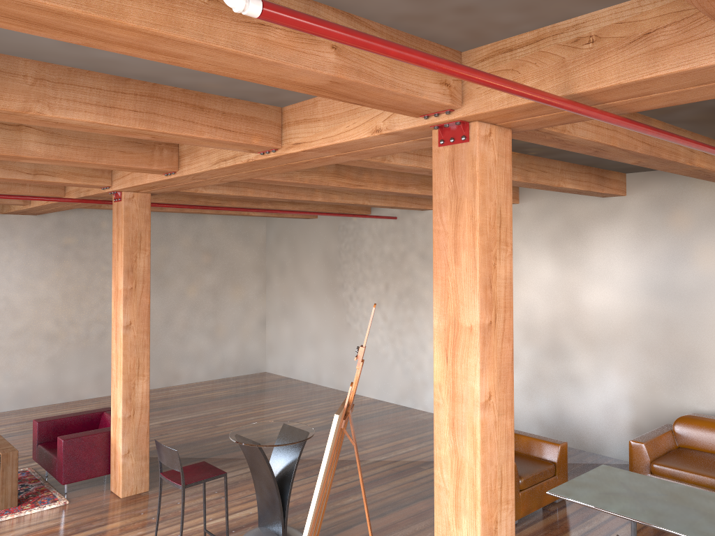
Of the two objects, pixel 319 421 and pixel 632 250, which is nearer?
pixel 632 250

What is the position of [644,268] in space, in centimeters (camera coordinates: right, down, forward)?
(332, 33, 715)

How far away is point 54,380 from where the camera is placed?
33.3 ft

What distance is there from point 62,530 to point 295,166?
3.90 meters

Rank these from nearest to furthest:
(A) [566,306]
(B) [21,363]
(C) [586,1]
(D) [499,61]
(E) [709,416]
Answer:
1. (C) [586,1]
2. (D) [499,61]
3. (E) [709,416]
4. (A) [566,306]
5. (B) [21,363]

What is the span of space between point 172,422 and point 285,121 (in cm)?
647

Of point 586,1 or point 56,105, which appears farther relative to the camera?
point 56,105

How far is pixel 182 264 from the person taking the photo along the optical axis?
1169 cm

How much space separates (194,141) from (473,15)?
1.95 meters

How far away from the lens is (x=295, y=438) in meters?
5.10

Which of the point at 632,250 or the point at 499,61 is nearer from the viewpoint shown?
the point at 499,61

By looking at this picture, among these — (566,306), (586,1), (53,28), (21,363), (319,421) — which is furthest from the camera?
(21,363)

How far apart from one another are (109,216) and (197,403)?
3.59 m

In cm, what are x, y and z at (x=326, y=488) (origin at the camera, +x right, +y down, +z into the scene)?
(-19, 150, 372)

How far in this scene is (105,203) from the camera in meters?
6.98

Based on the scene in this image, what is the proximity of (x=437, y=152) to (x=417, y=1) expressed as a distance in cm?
97

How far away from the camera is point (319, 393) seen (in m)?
10.9

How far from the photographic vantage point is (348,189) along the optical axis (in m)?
6.52

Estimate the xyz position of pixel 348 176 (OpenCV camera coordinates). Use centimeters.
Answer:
(-9, -64, 634)

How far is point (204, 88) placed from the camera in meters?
3.54

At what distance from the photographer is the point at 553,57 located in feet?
8.42

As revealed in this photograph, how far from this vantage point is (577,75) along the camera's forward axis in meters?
2.49

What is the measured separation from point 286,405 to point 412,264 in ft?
10.0
